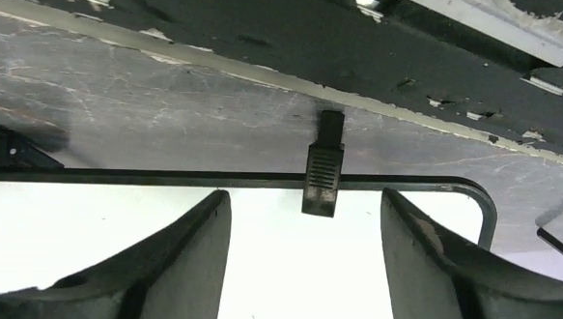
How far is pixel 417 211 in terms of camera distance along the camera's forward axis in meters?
0.12

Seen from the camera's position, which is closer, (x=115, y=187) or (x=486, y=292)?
(x=486, y=292)

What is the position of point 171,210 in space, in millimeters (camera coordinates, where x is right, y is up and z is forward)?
(-48, -22, 189)

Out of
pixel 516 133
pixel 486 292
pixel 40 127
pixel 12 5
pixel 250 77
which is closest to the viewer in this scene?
pixel 486 292

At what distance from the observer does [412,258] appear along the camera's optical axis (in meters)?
0.10

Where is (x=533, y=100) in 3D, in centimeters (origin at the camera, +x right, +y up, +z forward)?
(8.7, 2.1, 13.8)

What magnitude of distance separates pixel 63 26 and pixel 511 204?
0.30m

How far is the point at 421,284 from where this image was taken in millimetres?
92

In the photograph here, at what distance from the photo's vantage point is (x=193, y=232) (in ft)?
0.34

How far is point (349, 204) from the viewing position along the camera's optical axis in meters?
0.18

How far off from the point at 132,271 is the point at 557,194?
28.2 cm

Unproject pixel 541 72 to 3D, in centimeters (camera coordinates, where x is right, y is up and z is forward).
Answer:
(7.9, 2.6, 12.1)

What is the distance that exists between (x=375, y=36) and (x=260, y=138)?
0.302 feet

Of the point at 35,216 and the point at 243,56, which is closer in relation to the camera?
the point at 243,56

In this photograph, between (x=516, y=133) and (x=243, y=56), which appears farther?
(x=516, y=133)

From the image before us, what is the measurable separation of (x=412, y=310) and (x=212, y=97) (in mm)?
98

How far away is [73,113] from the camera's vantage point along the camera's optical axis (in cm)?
17.6

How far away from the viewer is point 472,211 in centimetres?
17.2

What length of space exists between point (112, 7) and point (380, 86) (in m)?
0.08

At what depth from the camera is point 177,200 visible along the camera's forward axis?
0.19 meters

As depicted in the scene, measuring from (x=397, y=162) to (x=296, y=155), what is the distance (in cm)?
5.3

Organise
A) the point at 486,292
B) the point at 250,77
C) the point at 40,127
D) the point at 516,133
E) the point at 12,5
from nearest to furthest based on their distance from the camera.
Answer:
1. the point at 486,292
2. the point at 12,5
3. the point at 250,77
4. the point at 516,133
5. the point at 40,127

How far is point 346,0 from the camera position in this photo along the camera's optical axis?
9.6cm
